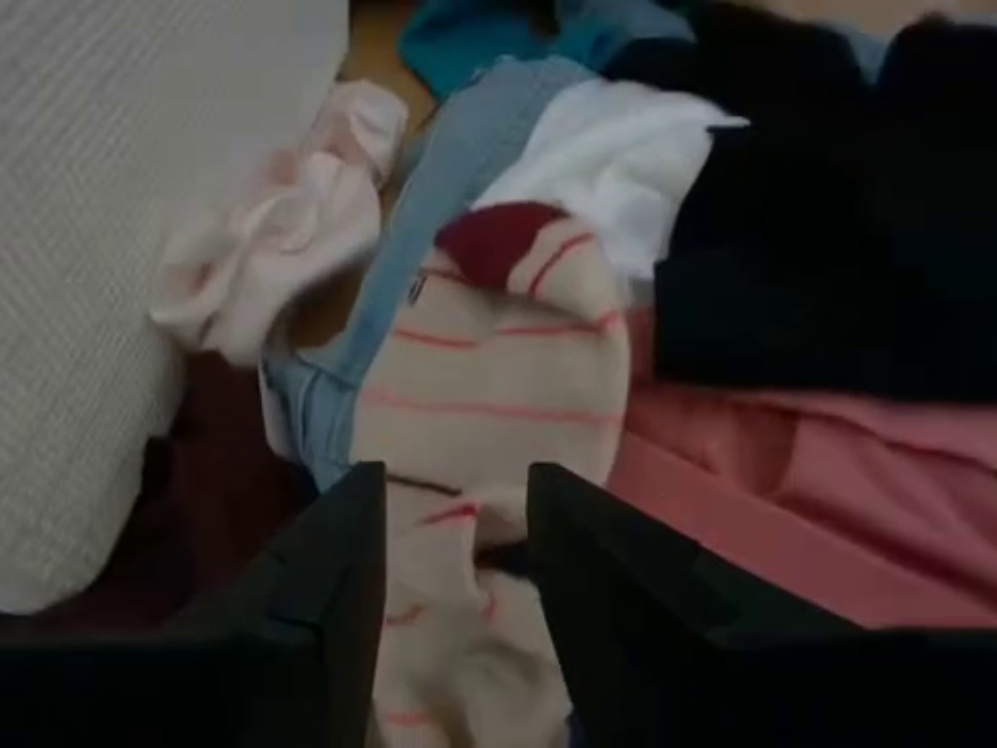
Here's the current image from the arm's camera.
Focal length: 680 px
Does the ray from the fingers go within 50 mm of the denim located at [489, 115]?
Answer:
nope
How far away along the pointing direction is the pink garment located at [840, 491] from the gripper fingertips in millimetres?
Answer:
13
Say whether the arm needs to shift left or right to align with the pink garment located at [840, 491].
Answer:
right
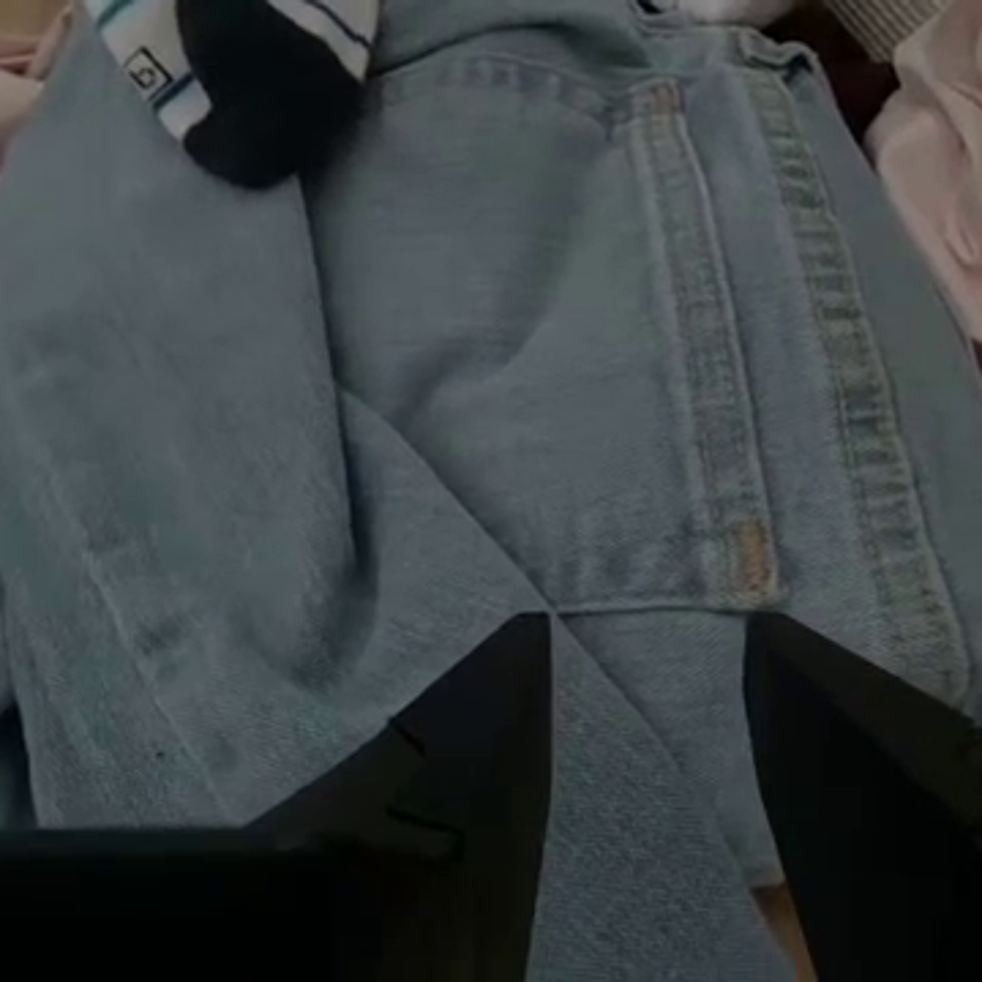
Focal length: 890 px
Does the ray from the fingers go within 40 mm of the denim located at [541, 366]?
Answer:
yep
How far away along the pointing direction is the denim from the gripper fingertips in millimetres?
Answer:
87
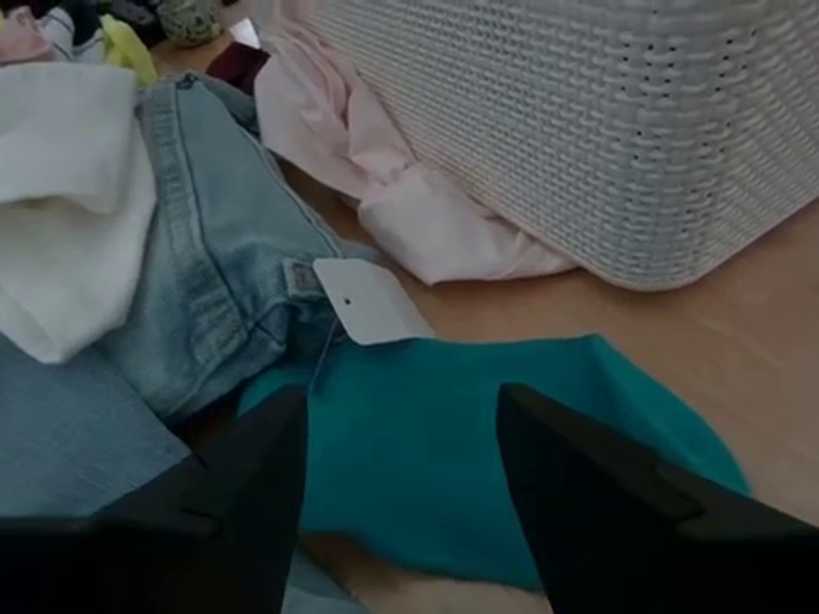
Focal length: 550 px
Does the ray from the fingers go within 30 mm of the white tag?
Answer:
yep
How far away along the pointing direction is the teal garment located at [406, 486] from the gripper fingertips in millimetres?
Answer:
39
